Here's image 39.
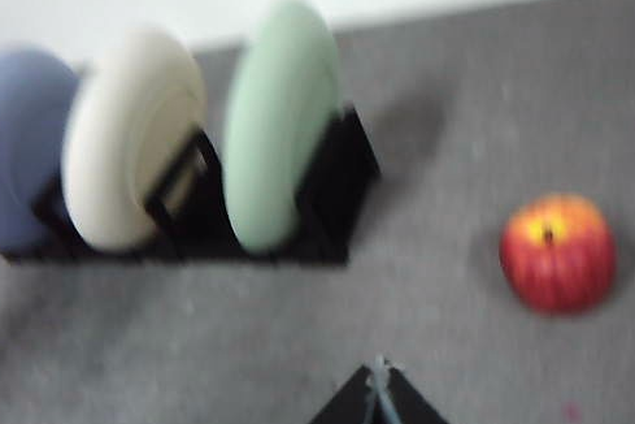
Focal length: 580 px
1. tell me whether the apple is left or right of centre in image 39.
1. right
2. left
1.
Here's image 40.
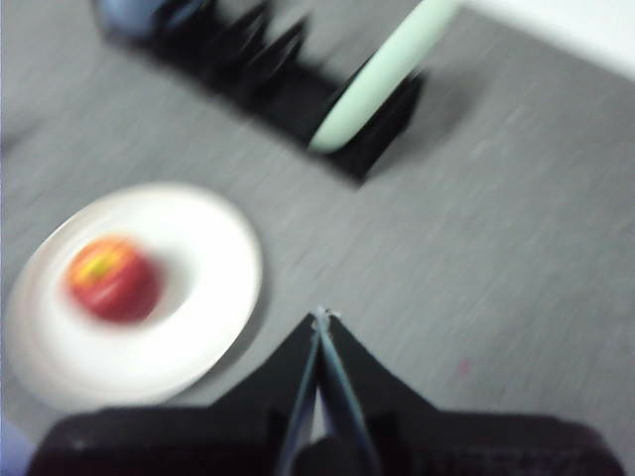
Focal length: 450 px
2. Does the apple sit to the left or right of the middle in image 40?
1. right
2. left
2.
